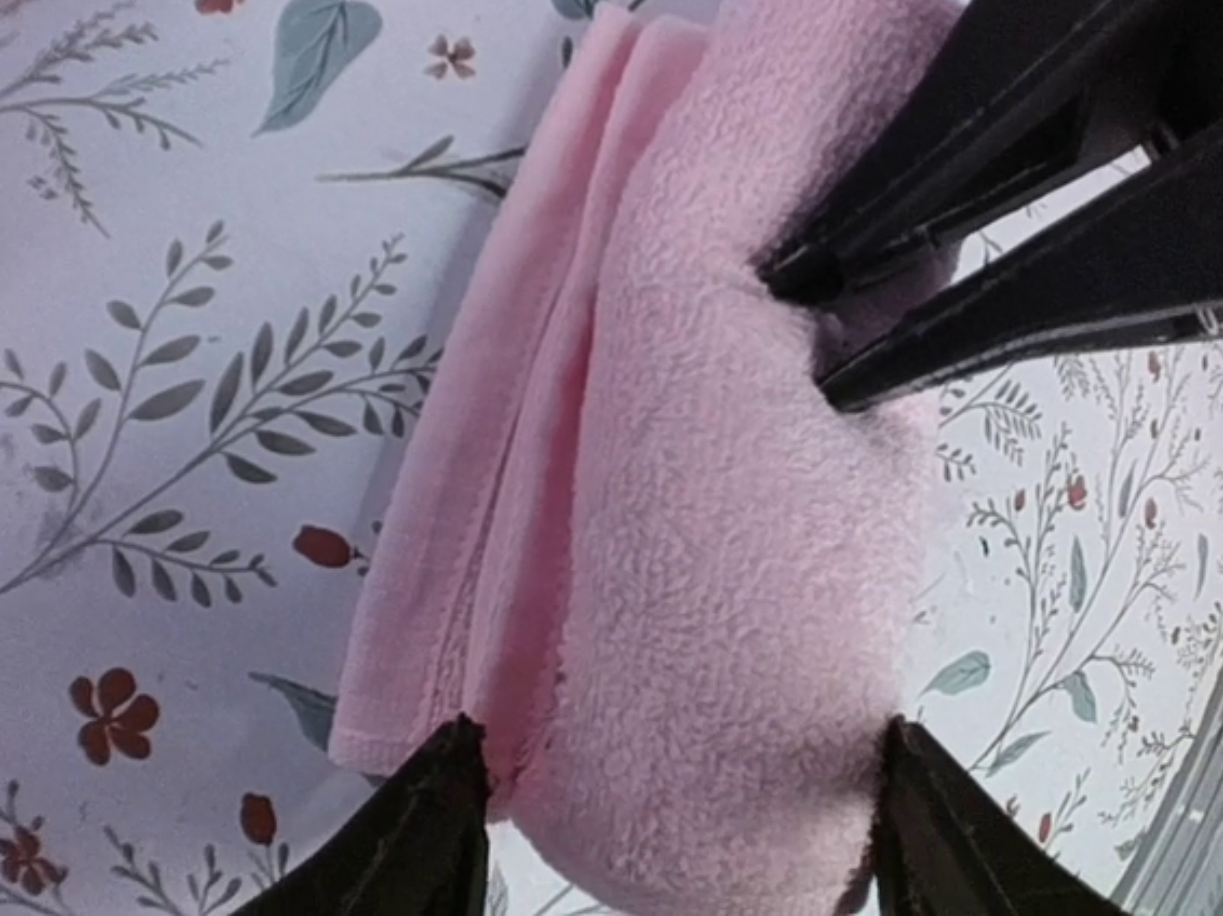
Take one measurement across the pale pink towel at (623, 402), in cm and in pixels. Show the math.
Physical span ≈ 8.1 cm
Endpoints: (444, 362), (927, 471)
Span in pixels = √((927 − 444)² + (471 − 362)²) = 495 px
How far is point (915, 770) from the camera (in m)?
0.08
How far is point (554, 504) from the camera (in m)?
0.12
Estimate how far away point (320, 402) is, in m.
0.11
